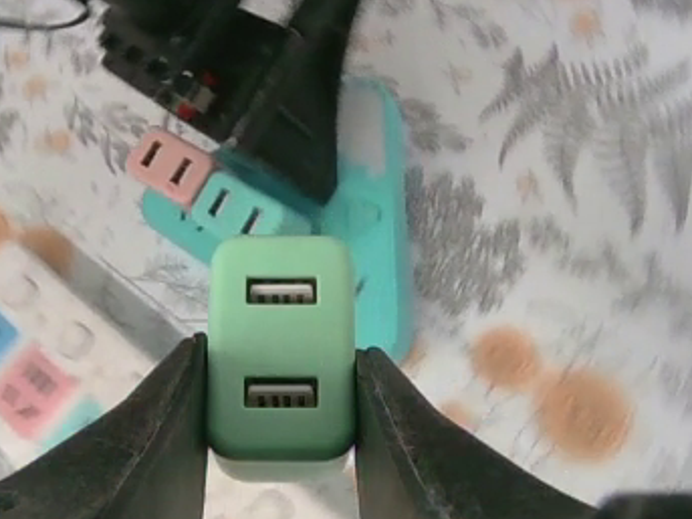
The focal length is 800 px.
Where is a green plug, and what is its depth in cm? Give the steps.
Pixel: (281, 307)
Opposite edges: (281, 237), (281, 475)
Span in the image = 475 - 237 = 238 px
Real span ≈ 4.0 cm
Depth = focal length * real span / span in the image = 800 * 4.0 / 238 = 13.4 cm
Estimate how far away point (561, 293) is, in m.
0.371
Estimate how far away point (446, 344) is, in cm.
37.3
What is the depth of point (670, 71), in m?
0.405
